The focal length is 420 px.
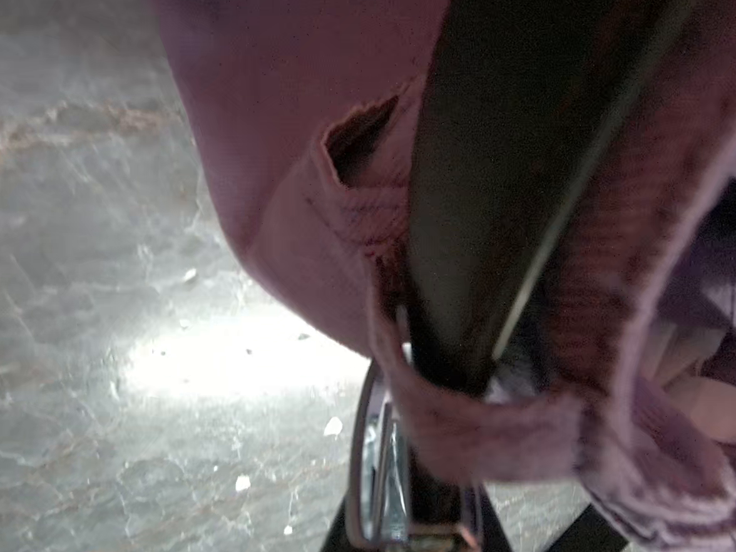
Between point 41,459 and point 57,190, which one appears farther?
point 41,459

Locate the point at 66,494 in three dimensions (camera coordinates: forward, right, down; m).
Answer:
(0.195, -0.122, 0.083)

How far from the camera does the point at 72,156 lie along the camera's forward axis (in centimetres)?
14.7

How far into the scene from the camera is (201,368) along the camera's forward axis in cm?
18.9

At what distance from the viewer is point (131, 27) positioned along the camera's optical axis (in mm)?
136

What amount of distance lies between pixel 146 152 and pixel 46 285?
5.6 cm

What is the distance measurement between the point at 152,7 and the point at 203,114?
0.105ft

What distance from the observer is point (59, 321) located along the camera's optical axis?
16.6cm

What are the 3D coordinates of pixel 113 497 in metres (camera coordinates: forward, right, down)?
(0.202, -0.108, 0.088)

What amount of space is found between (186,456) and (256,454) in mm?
30

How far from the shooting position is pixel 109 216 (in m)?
0.157

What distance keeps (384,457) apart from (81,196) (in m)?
0.133

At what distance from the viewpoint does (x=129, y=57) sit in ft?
0.457

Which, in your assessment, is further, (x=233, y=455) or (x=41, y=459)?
(x=233, y=455)

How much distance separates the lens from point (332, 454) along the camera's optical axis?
9.00 inches

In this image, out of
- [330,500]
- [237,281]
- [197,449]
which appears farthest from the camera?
[330,500]

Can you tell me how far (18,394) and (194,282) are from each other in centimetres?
7.1

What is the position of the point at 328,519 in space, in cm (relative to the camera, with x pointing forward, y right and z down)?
(24.8, -2.0, 12.6)

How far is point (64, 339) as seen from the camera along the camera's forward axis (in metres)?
0.169

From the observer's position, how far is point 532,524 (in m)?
0.316

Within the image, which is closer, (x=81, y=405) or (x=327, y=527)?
(x=81, y=405)

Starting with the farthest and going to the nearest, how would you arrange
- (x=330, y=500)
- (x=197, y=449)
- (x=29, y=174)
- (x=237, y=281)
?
(x=330, y=500) → (x=197, y=449) → (x=237, y=281) → (x=29, y=174)

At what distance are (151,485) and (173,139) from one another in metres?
0.144
